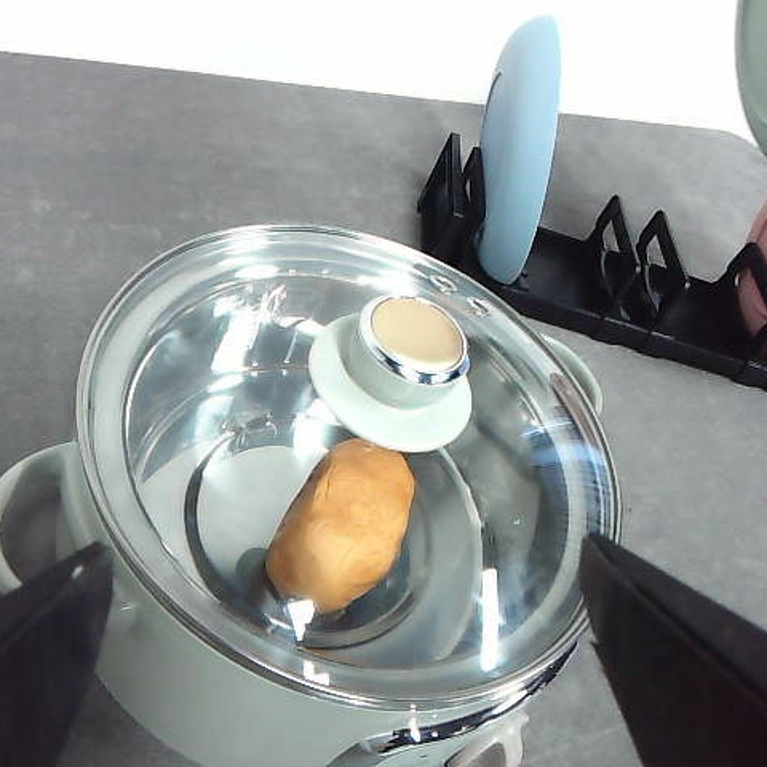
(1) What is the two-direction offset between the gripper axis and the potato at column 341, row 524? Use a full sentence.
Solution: The in-plane displacement from the gripper axis to the potato at column 341, row 524 amounts to 5 mm left and 102 mm down.
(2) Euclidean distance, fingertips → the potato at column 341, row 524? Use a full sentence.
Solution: The gap from the gripper tips to the potato at column 341, row 524 is around 205 mm.
